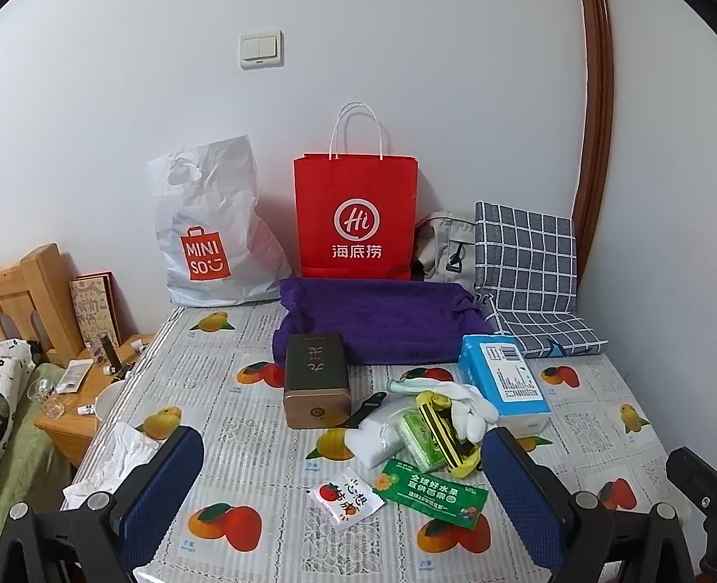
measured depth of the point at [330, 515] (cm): 28.6
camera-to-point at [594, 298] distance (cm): 73.6
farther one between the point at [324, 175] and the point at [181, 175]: point at [324, 175]
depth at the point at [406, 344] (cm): 49.8
